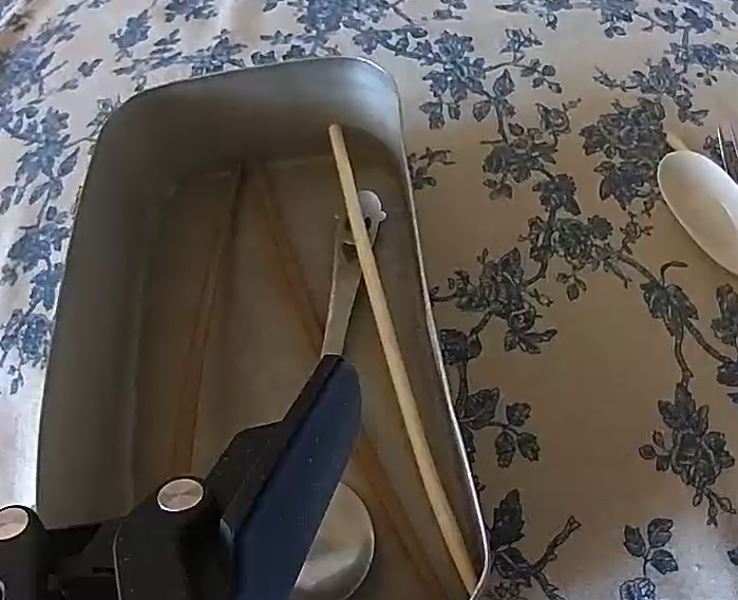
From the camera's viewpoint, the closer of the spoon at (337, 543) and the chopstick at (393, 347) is the spoon.
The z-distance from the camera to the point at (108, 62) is 14.4 inches.
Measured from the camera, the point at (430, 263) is 10.0 inches away.
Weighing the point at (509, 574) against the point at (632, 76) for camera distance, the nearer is the point at (509, 574).
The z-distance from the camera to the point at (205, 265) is 10.6 inches.
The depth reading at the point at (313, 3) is 14.6 inches.
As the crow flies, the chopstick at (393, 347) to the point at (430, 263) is 1.6 inches.
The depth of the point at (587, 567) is 7.2 inches.
